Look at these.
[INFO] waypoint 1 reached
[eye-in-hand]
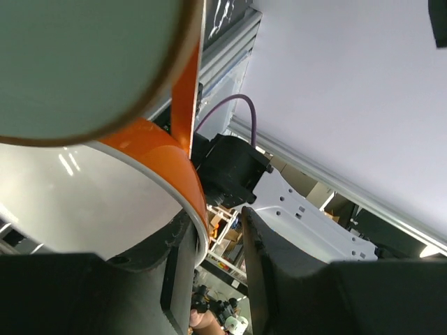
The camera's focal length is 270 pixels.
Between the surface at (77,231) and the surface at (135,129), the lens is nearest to the surface at (135,129).
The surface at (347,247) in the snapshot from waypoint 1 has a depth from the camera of 0.349 m.
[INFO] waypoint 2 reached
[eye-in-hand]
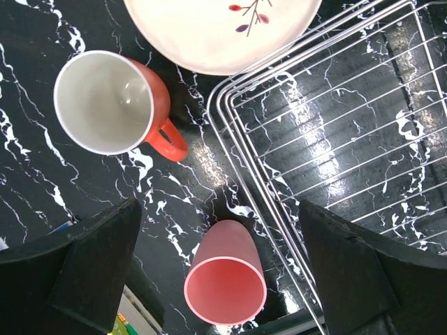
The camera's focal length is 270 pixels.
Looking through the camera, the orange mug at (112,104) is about 0.290 m away.
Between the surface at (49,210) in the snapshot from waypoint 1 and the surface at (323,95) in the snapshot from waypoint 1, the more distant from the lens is the surface at (323,95) in the snapshot from waypoint 1.
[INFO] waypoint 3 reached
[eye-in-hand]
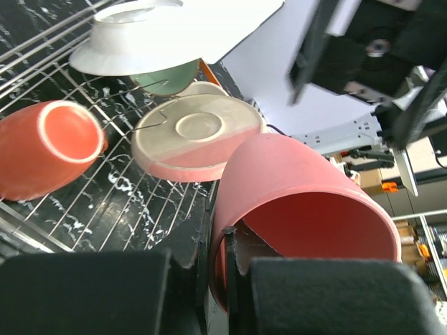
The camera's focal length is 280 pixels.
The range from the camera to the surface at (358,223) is 0.135 m.
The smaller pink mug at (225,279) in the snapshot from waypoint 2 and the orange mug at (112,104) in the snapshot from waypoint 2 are 0.233 m apart.
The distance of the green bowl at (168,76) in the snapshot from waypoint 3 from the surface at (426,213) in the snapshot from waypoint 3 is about 5.138 m.
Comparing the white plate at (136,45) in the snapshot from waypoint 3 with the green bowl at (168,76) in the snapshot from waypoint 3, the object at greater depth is the green bowl.
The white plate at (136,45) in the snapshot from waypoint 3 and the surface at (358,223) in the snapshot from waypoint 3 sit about 0.293 m from each other.
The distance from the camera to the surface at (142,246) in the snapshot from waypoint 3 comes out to 0.427 m.
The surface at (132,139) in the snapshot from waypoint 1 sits 0.104 m from the camera.
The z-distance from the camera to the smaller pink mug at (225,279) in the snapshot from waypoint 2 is 0.316 m.
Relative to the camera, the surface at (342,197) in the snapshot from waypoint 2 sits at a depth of 0.335 m.
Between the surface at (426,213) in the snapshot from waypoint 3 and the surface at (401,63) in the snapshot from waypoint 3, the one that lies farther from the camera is the surface at (426,213) in the snapshot from waypoint 3.
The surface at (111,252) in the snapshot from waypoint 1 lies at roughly 0.172 m from the camera.
